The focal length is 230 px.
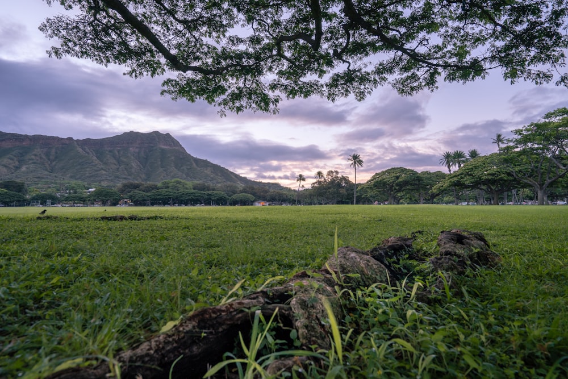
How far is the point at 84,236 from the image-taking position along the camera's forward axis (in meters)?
5.74

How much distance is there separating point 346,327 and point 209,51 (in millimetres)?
9776

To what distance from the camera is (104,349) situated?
138 centimetres

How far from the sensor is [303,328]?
1.63 metres

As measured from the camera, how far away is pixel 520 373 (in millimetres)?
1344

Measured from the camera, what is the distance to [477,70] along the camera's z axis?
302 inches

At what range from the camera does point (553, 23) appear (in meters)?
6.61

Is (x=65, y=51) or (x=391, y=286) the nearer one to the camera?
(x=391, y=286)

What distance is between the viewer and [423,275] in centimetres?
296

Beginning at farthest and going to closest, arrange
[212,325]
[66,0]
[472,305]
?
[66,0] → [472,305] → [212,325]

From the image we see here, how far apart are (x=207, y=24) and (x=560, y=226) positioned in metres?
14.1

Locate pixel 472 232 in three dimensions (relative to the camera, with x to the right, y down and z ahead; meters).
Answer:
(3.43, 0.78, 4.26)

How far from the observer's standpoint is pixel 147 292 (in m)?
2.16

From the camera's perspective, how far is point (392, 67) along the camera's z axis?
29.6ft

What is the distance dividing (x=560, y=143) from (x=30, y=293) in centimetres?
4245

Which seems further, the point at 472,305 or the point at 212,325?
the point at 472,305

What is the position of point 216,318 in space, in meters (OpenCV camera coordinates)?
(-0.48, 0.90, 1.65)

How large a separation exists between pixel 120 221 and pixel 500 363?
11139 mm

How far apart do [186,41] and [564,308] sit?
36.1 feet

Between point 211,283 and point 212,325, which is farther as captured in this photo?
point 211,283

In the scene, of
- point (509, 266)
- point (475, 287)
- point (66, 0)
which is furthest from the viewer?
point (66, 0)

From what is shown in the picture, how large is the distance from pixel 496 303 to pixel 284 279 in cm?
204

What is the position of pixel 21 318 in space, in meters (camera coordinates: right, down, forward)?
(-2.01, 0.99, 1.80)
